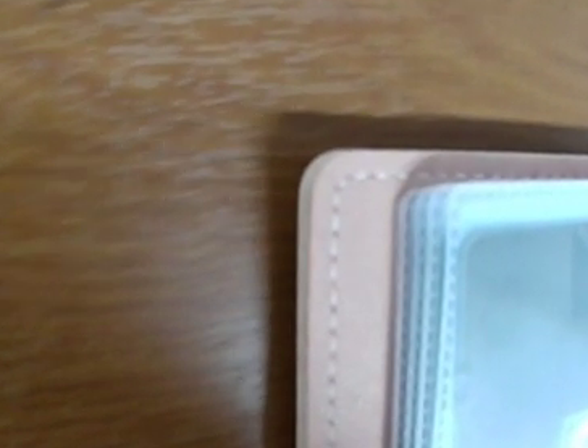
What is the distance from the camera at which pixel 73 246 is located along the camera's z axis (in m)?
0.073

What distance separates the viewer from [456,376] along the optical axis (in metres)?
0.085

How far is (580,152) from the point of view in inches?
4.00

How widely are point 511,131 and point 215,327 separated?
5.1 centimetres

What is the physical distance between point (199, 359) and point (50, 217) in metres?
0.024

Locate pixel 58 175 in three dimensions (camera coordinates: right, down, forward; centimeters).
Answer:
(-2.6, -0.5, 7.2)

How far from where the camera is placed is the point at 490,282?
86 mm

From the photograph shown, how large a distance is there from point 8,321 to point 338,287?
3.9 centimetres

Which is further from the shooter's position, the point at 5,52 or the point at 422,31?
the point at 422,31

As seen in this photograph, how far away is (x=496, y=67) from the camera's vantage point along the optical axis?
94 mm

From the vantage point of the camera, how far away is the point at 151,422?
0.256ft

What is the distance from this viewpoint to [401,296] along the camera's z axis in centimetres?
8.4

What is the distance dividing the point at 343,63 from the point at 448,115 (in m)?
0.017

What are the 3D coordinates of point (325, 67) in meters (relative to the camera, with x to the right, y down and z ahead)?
(0.004, -0.019, 0.083)

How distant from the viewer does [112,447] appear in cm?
7.6

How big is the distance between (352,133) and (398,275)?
1.9 cm

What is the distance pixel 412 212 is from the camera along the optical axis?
0.270 ft

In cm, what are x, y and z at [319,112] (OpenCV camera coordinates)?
(0.3, -1.4, 8.3)

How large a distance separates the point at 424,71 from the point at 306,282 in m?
0.032
